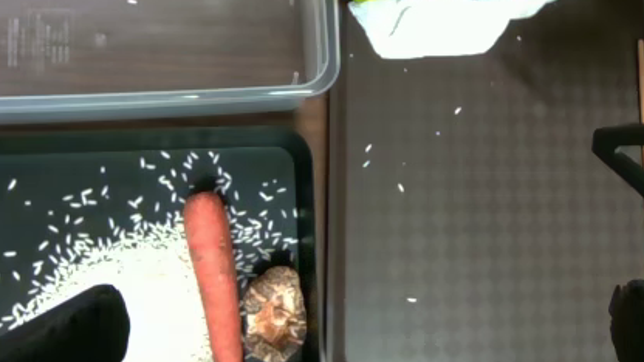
<question>Suppose you stand behind the camera facing the same way. Which shoulder, left or right, is the black tray at (62, 160) closer to?
A. left B. right</question>
<answer>A.</answer>
<question>If the carrot at (206, 226) is the target, is a rightward correction in the camera view the wrong move?
A. yes B. no</question>
<answer>A.</answer>
<question>If you counted objects on each side of the photo's vertical midline, which side's count, right or left, would include the carrot at (206, 226)?
A. left B. right</question>
<answer>A.</answer>
